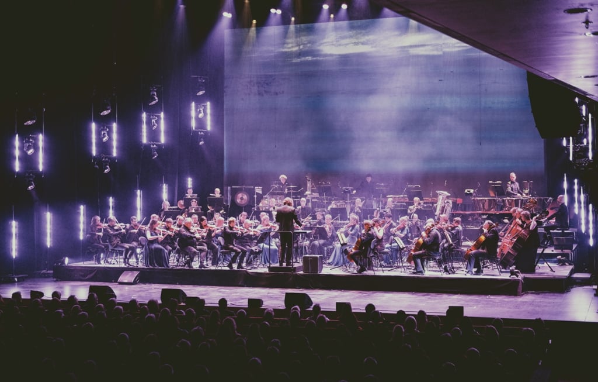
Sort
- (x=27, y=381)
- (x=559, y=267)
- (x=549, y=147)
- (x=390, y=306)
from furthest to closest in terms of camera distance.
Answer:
(x=549, y=147), (x=559, y=267), (x=390, y=306), (x=27, y=381)

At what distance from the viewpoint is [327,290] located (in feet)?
43.1

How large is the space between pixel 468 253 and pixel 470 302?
1.68 metres

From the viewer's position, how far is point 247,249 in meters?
14.6

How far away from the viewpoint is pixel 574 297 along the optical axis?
11422 mm

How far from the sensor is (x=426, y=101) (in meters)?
19.7

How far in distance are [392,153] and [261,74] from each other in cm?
489

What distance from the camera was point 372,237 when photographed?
13391 millimetres

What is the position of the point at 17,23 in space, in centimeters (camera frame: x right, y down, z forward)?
(-553, -328, 1255)

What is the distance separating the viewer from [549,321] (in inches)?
352

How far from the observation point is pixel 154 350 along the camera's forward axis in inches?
208

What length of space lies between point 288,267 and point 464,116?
28.3ft

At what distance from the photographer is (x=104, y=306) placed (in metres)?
7.91

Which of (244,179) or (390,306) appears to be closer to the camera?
(390,306)

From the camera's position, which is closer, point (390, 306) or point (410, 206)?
point (390, 306)

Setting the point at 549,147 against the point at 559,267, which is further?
the point at 549,147

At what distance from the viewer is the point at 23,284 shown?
14898mm

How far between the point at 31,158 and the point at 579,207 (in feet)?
46.2

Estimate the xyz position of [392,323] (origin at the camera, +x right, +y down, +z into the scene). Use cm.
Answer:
(100, 142, 687)

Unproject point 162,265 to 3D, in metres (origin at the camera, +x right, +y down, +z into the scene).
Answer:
(-3.18, 1.74, 14.89)

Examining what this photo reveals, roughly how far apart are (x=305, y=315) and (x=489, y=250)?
236 inches

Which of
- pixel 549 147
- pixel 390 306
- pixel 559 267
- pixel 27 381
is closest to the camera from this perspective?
pixel 27 381

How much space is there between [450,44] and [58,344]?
54.6 feet
